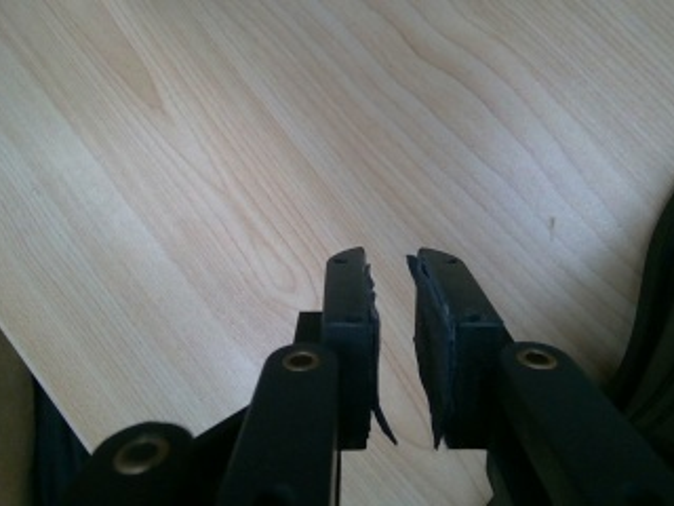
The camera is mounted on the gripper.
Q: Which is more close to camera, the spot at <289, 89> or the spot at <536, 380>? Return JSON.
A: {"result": "spot at <536, 380>"}
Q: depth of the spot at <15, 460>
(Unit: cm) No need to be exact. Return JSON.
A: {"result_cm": 26}
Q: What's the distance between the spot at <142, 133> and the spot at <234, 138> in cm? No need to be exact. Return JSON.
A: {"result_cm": 4}
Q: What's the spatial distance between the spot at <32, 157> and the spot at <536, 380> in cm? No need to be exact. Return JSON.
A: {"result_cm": 24}
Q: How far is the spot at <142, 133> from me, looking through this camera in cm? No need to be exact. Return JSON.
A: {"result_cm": 22}
